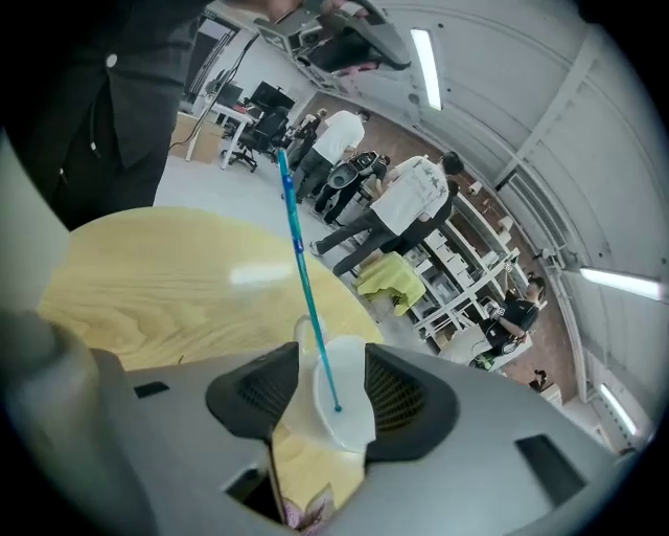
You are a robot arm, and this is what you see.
camera depth of the spot at [452, 313]: 2.18m
camera depth of the spot at [266, 220]: 1.75m
camera depth of the spot at [395, 199]: 1.27m
camera depth of the spot at [444, 355]: 1.38m
